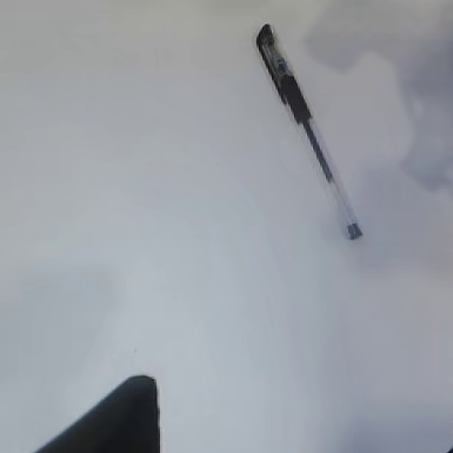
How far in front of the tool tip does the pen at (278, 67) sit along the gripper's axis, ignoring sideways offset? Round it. 12 in
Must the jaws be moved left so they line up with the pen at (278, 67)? yes
